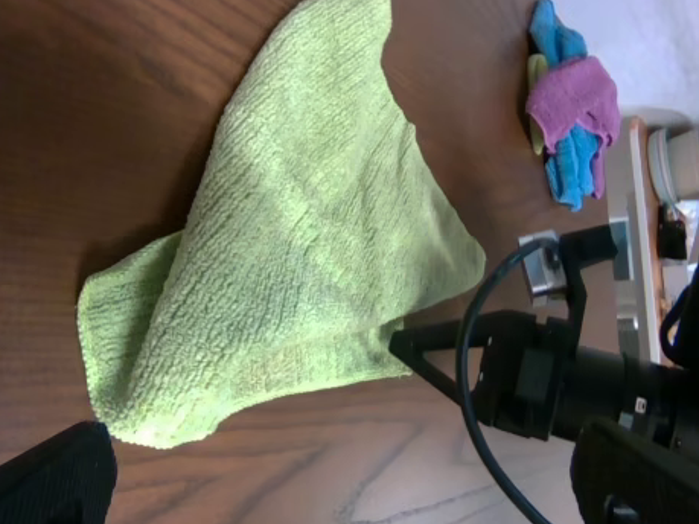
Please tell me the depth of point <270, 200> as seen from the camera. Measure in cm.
24.3 cm

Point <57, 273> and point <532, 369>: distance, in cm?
23.1 cm

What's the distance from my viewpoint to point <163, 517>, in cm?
20.8 cm

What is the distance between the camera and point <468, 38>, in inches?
19.3 in

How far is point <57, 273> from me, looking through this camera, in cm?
18.5 cm

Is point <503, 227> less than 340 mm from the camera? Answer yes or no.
No

